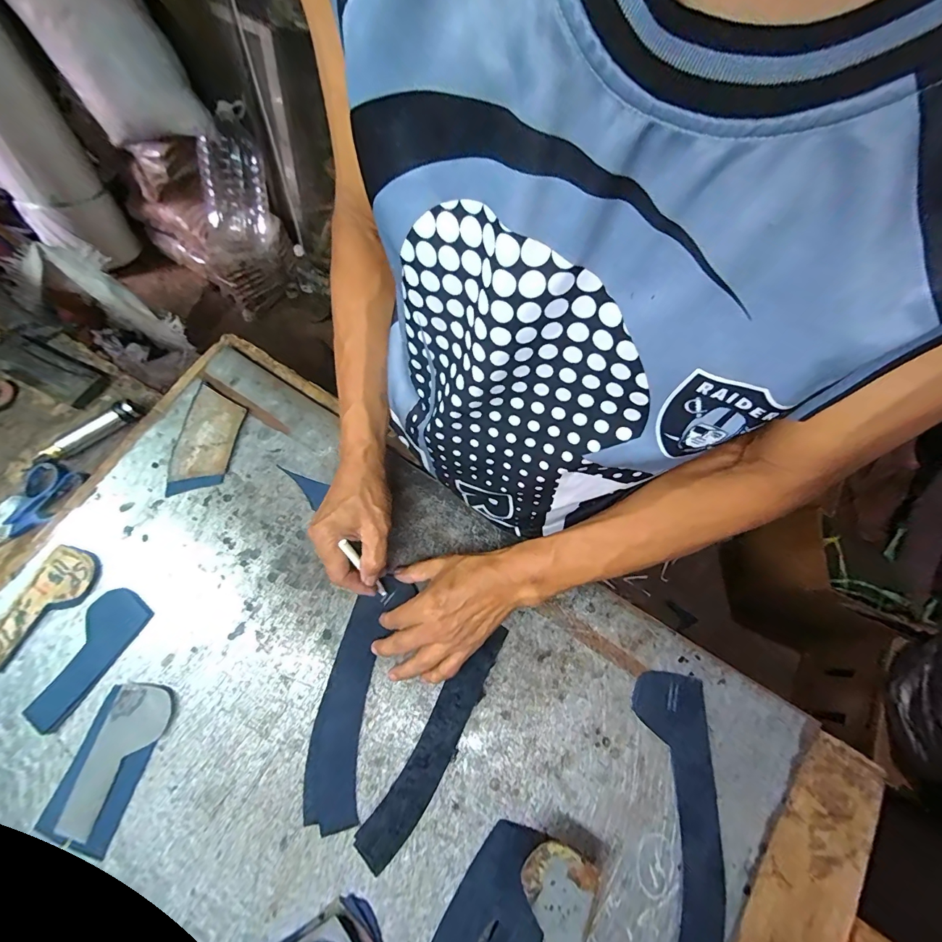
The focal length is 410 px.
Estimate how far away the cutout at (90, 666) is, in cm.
40.8
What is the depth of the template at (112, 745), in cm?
38.2
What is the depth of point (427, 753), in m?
0.382
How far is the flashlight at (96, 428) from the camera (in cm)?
49.8
